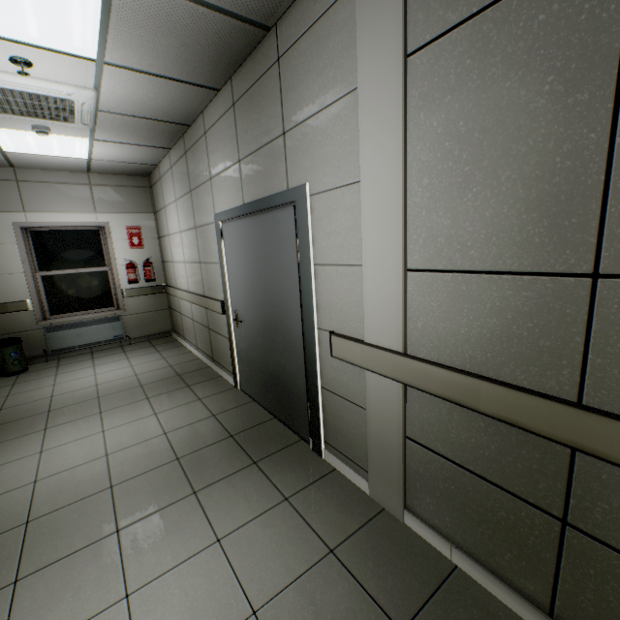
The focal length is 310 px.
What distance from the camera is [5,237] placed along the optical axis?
5.11 m

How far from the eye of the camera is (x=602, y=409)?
110cm

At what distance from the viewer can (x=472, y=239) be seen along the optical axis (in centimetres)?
136

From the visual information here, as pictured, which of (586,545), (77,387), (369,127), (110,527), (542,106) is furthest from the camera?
(77,387)

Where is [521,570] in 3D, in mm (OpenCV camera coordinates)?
(981, 1205, 1437)

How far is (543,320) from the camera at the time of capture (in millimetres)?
1198

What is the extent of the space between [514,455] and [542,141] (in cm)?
128

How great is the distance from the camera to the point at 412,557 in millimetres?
1759

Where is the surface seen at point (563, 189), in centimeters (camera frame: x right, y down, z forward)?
(89, -42, 109)

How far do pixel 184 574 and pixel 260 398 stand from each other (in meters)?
1.83

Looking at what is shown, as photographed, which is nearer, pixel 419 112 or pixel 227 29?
pixel 419 112

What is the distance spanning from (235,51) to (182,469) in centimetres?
340

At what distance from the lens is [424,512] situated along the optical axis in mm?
1854

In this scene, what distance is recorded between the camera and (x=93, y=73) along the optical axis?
260 centimetres

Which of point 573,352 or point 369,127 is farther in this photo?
point 369,127

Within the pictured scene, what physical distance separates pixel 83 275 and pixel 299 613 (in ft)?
21.2

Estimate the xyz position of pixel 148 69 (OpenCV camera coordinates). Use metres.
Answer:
(-1.35, -2.02, 2.60)

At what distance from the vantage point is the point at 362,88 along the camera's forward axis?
5.44 ft

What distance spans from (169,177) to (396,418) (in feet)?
16.6

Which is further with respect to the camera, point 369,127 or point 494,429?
point 369,127

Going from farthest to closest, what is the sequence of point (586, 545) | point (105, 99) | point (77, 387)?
point (77, 387), point (105, 99), point (586, 545)

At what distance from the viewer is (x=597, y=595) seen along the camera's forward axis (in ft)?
3.97

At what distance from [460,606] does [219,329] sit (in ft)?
11.9
